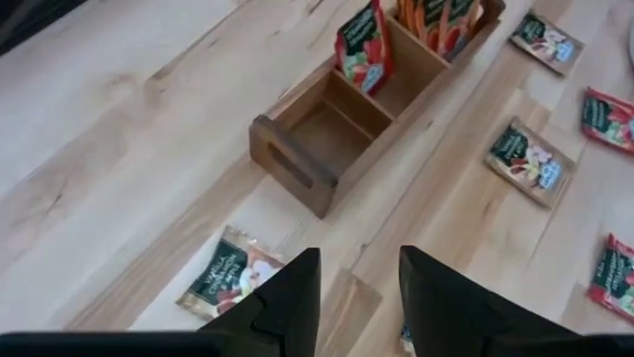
<question>Gripper-to-wooden tray seen at (329, 128) alignment offset, please. (Unit: millimetres)</question>
<answer>left by 12 millimetres and up by 10 millimetres</answer>
<question>What is the forward (approach-axis) distance from the jaw tips to the red sachet seen at (633, 287), in millimetres?</question>
<answer>169 millimetres</answer>
<question>To center the gripper on the red sachet seen at (633, 287), go left or right?</question>
<answer>right</answer>
